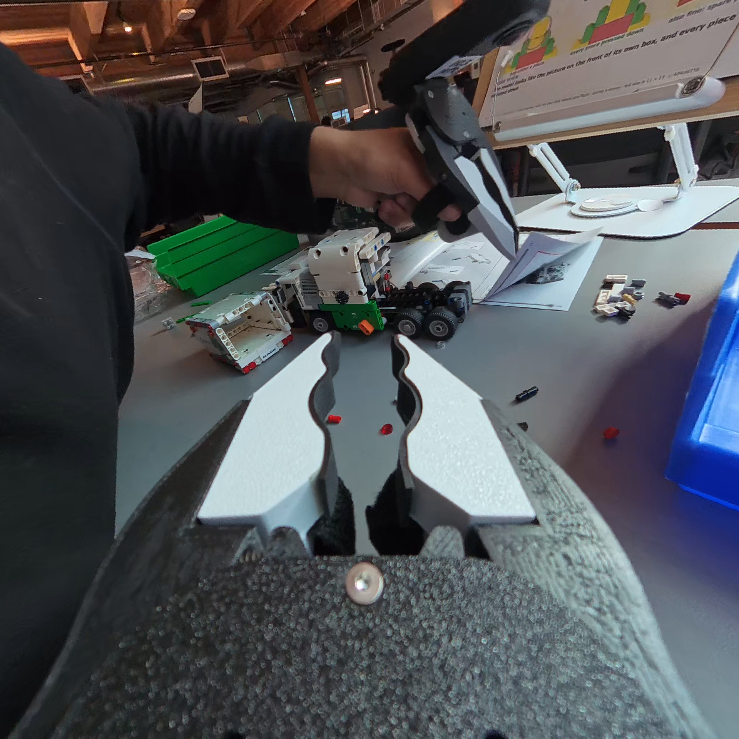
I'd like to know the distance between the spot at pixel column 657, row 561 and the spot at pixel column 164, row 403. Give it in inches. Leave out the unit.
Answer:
16.3
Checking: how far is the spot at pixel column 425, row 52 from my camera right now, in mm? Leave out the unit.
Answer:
232
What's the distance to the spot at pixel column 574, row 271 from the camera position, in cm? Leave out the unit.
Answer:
33.1
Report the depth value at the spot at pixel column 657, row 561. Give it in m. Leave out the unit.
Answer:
0.132
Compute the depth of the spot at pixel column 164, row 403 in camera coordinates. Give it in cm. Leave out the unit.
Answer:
34.5
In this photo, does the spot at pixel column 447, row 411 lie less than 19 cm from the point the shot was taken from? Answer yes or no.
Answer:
Yes.
